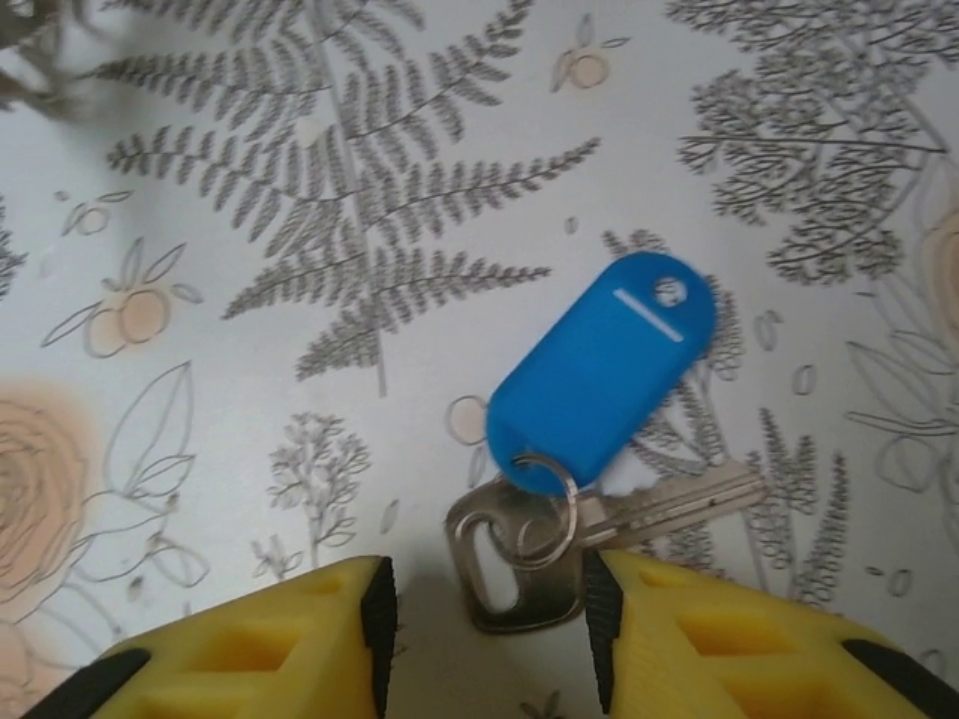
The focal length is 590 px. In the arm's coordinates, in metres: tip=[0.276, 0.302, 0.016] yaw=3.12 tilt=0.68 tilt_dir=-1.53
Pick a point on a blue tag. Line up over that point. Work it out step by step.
Blue tag: pixel (607, 367)
Where the gripper would land: (492, 578)
Gap right in the image ≈ 0.020 m
Gap up in the image ≈ 0.034 m
Image right, in the arm's axes = (cos(yaw), sin(yaw)) = (cos(3.12), sin(3.12)) = (-1.000, 0.022)
Image up, in the arm's axes = (-sin(yaw), cos(yaw)) = (-0.022, -1.000)
Move = gap right × image right + gap up × image up = 0.020 × (-1.000, 0.022) + 0.034 × (-0.022, -1.000) = (-0.021, -0.034) m
Goal = tip + move = (0.276, 0.302) + (-0.021, -0.034) = (0.255, 0.268) m
Distance to move = √((-0.021)² + (-0.034)²) = 0.040 m
Lined up to begin with (within 0.02 m)? 0.040 ≥ 0.02, so no
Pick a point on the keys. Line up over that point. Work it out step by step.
Keys: pixel (600, 532)
Where the gripper would land: (492, 578)
Gap right in the image ≈ 0.018 m
Gap up in the image ≈ 0.007 m
Image right, in the arm's axes = (cos(yaw), sin(yaw)) = (cos(3.12), sin(3.12)) = (-1.000, 0.022)
Image up, in the arm's axes = (-sin(yaw), cos(yaw)) = (-0.022, -1.000)
Move = gap right × image right + gap up × image up = 0.018 × (-1.000, 0.022) + 0.007 × (-0.022, -1.000) = (-0.018, -0.007) m
Goal = tip + move = (0.276, 0.302) + (-0.018, -0.007) = (0.258, 0.295) m
Distance to move = √((-0.018)² + (-0.007)²) = 0.019 m
Lined up to begin with (within 0.02 m)? 0.019 < 0.02, so yes
